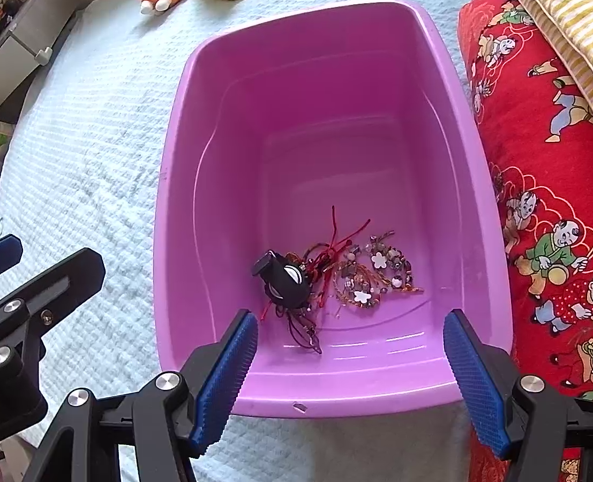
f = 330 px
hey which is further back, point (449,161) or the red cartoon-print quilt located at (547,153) point (449,161)
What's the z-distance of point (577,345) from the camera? ~14.5 cm
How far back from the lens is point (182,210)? ~27.7 cm
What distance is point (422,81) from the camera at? ~28.0 cm
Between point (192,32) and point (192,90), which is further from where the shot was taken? point (192,32)
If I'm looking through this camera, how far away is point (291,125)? ~44.2 cm
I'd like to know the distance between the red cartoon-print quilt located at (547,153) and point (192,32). ~69.6 cm
